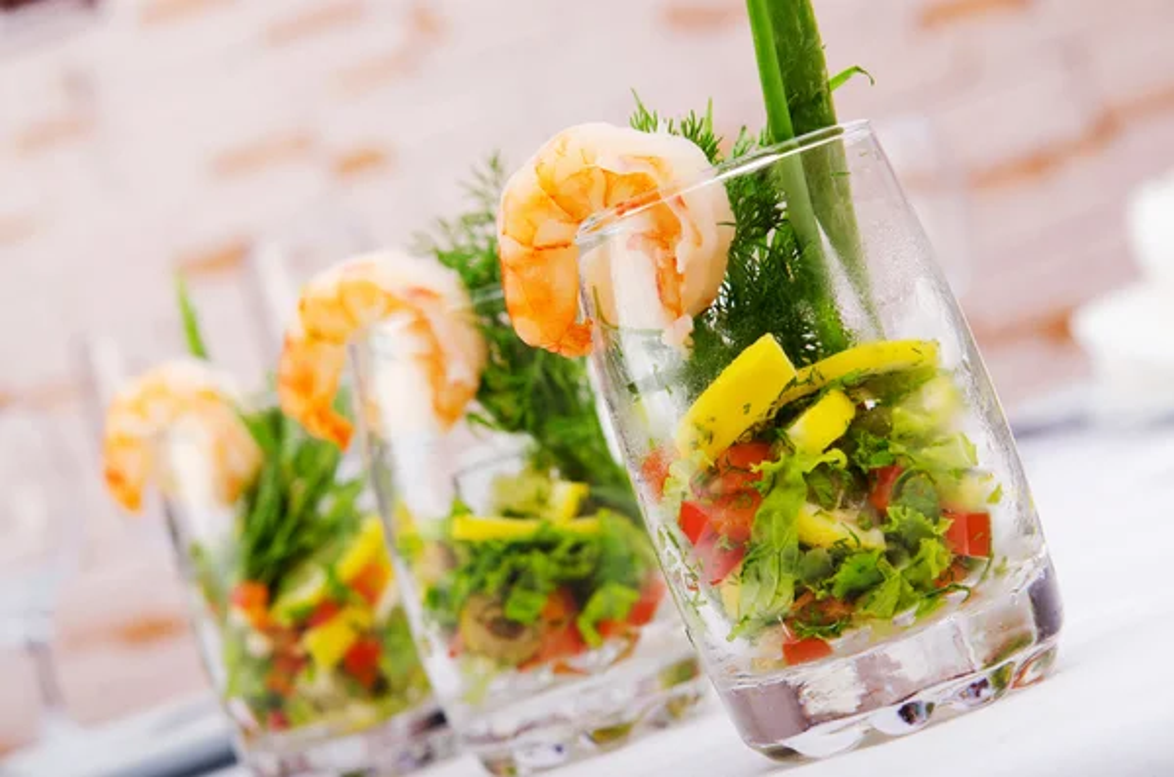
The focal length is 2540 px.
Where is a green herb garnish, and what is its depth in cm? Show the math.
Pixel: (523, 368)
Edges: (468, 184), (629, 513)
Span in the image = sqrt((629 - 468)**2 + (513 - 184)**2) = 366 px
True span ~ 6.9 cm
Depth = focal length * true span / span in the image = 2540 * 6.9 / 366 = 47.9 cm
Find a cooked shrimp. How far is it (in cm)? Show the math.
Pixel: (597, 188)
Edges: (501, 265), (724, 194)
Span in the image = sqrt((724 - 501)**2 + (265 - 194)**2) = 234 px
True span ~ 3.8 cm
Depth = focal length * true span / span in the image = 2540 * 3.8 / 234 = 41.2 cm
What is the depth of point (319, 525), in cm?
55.7
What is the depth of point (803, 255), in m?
0.395
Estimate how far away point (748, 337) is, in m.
0.393
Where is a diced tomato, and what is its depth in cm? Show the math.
Pixel: (560, 629)
Edges: (554, 660), (564, 590)
Span in the image = sqrt((564 - 554)**2 + (660 - 590)**2) = 71 px
True span ~ 1.3 cm
Depth = focal length * true span / span in the image = 2540 * 1.3 / 71 = 46.5 cm
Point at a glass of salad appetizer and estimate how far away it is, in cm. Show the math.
Pixel: (497, 507)
Edges: (380, 253), (611, 746)
Span in the image = sqrt((611 - 380)**2 + (746 - 253)**2) = 544 px
True span ~ 10.3 cm
Depth = focal length * true span / span in the image = 2540 * 10.3 / 544 = 48.1 cm
